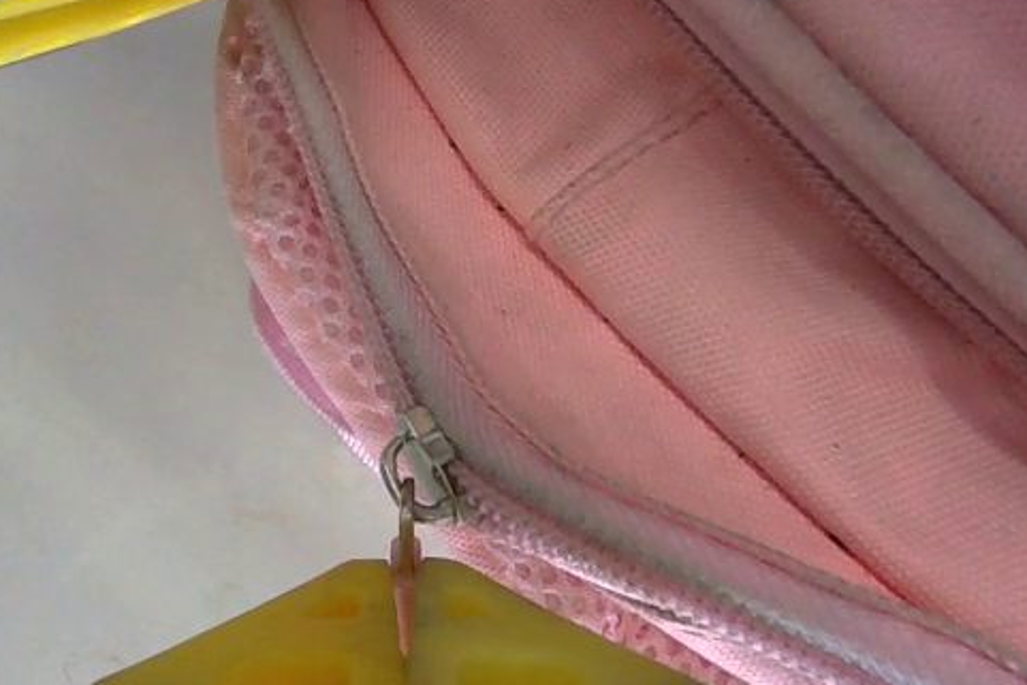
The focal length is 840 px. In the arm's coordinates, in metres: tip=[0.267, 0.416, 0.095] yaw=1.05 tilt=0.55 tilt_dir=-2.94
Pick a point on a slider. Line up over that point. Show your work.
Slider: pixel (417, 470)
Where the gripper would land: (456, 555)
Error right in the image ≈ -0.006 m
Error up in the image ≈ 0.012 m
Image right, in the arm's axes = (cos(yaw), sin(yaw)) = (cos(1.05), sin(1.05)) = (0.498, 0.867)
Image up, in the arm's axes = (-sin(yaw), cos(yaw)) = (-0.867, 0.498)
Move = error right × image right + error up × image up = -0.006 × (0.498, 0.867) + 0.012 × (-0.867, 0.498) = (-0.013, 0.001) m
Target = tip + move = (0.267, 0.416) + (-0.013, 0.001) = (0.254, 0.417) m
Length of the move = √((-0.013)² + 0.001²) = 0.013 m
Lined up already (within 0.02 m)? 0.013 < 0.02, so yes
